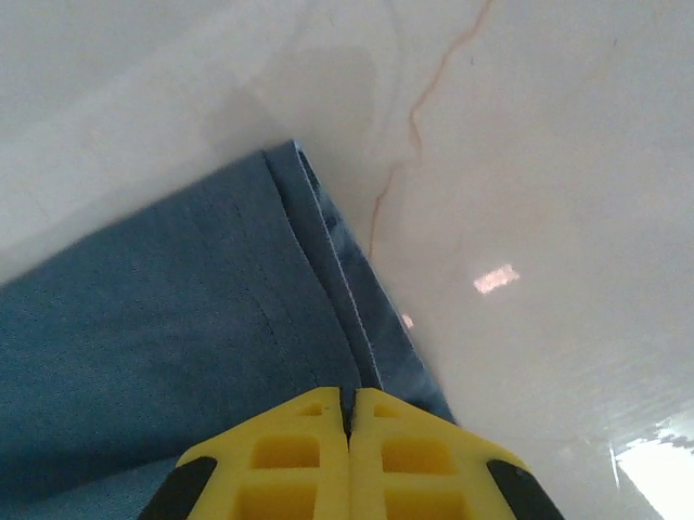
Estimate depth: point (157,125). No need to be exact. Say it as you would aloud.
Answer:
one hundred sixteen millimetres
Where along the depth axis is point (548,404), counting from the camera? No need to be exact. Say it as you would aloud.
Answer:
one hundred fifty-nine millimetres
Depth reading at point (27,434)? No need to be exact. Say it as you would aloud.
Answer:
one hundred forty millimetres
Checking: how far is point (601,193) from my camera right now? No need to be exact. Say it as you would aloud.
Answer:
one hundred thirty millimetres
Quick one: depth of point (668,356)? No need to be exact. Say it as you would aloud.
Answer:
one hundred fifty-four millimetres
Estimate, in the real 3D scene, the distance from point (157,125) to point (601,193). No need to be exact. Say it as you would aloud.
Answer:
one hundred thirty-two millimetres
